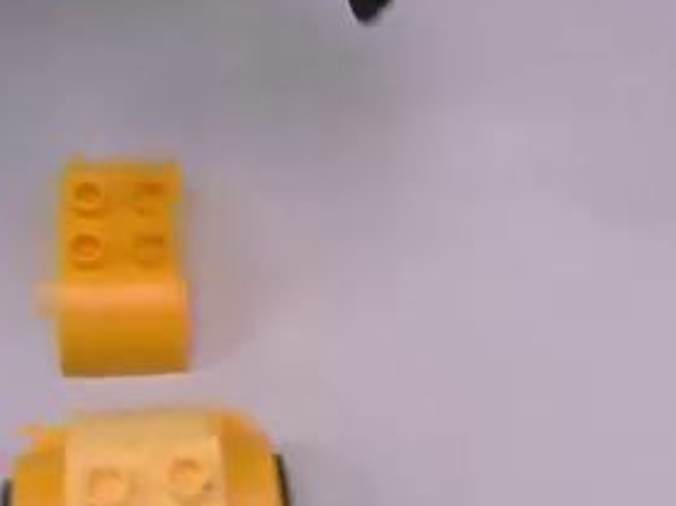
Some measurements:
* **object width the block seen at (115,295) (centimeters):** 3.0
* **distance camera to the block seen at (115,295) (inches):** 9.1
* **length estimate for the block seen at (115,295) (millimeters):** 56
